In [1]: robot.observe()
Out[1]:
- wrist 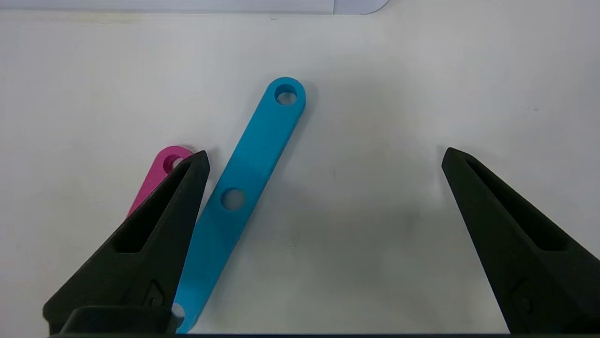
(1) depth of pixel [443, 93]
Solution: 14.2 cm
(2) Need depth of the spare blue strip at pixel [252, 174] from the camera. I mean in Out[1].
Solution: 13.2 cm
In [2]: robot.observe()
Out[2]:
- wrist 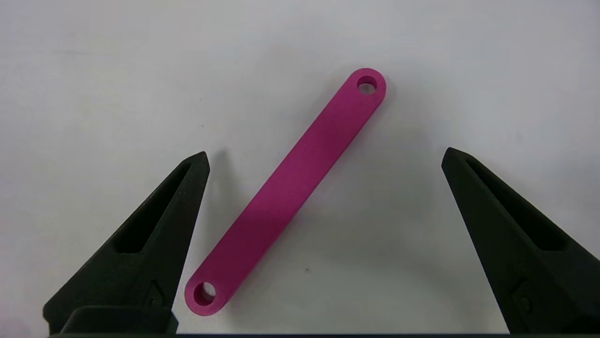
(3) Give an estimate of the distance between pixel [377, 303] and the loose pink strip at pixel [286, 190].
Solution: 6.0 cm
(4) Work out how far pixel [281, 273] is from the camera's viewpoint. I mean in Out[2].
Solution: 13.0 cm
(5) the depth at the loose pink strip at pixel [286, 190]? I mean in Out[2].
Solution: 12.9 cm
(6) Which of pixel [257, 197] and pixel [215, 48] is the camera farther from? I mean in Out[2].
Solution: pixel [215, 48]
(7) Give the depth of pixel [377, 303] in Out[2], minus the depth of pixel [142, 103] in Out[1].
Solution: -2.2 cm
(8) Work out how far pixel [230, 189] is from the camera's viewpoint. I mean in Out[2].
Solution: 13.8 cm
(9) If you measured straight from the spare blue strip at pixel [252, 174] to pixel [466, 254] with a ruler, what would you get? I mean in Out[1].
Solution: 9.7 cm
